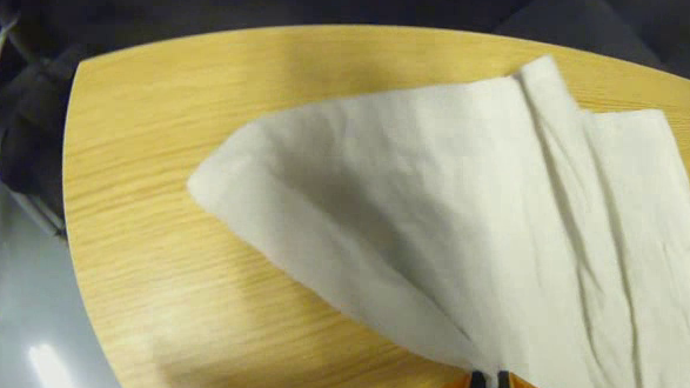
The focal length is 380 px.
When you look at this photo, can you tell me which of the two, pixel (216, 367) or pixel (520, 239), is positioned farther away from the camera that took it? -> pixel (520, 239)
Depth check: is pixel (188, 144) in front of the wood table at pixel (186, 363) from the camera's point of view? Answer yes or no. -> no
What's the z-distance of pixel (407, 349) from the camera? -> approximately 15.3 centimetres
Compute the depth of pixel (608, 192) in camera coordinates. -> approximately 20.2 centimetres
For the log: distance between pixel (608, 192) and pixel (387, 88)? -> approximately 16.2 centimetres
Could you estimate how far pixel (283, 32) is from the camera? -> approximately 18.6 centimetres
